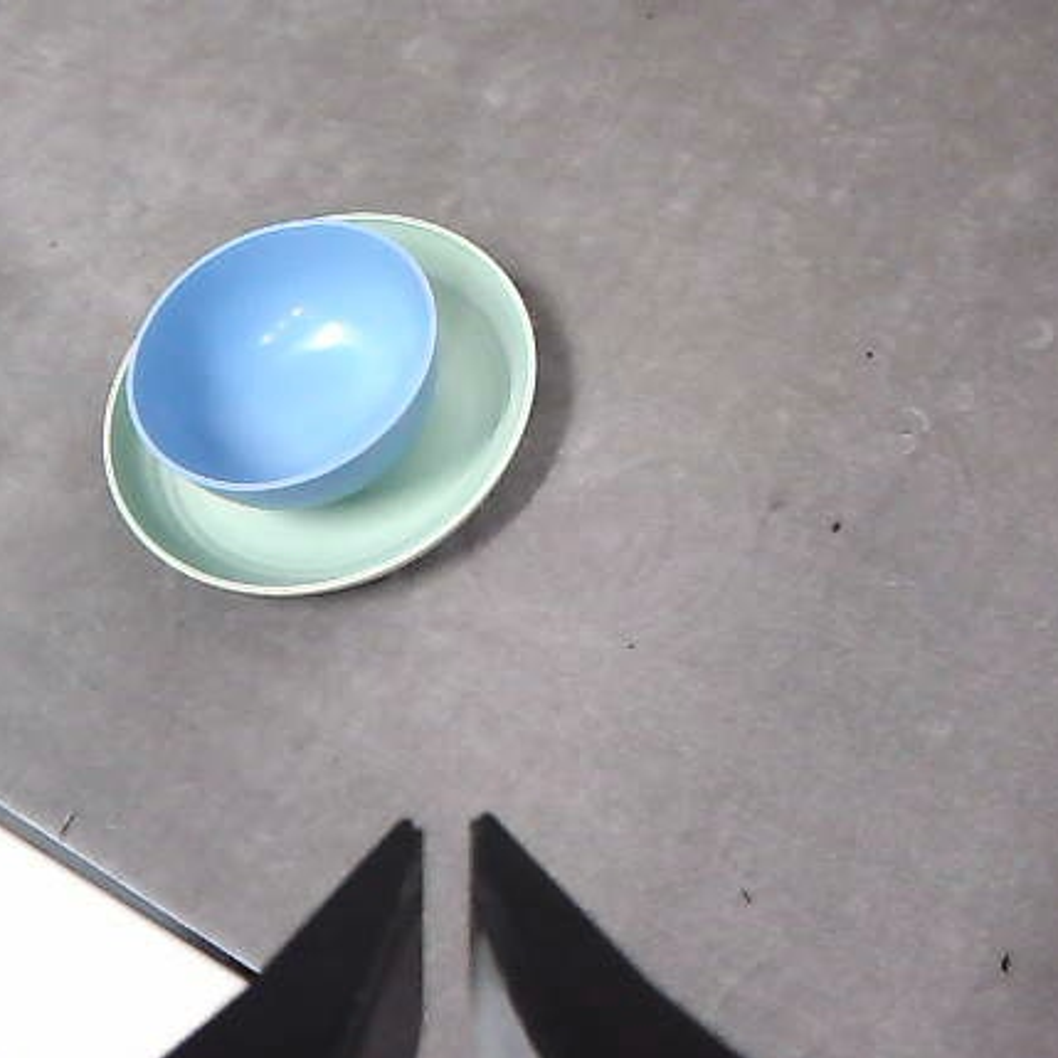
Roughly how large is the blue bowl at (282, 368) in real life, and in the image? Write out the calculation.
Actual size ≈ 12.7 cm
Opposite edges: (134, 363), (430, 363)
Apparent size = 430 − 134 = 296 px
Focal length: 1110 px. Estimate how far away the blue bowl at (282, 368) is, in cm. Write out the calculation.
Distance = focal length × actual size / apparent size = 1110 × 12.7 / 296 = 47.6 cm
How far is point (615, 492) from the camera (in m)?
0.46
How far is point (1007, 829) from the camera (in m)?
0.38
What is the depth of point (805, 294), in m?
0.48
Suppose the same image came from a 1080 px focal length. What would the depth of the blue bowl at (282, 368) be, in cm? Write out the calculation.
Distance = focal length × actual size / apparent size = 1080 × 12.7 / 296 = 46.3 cm
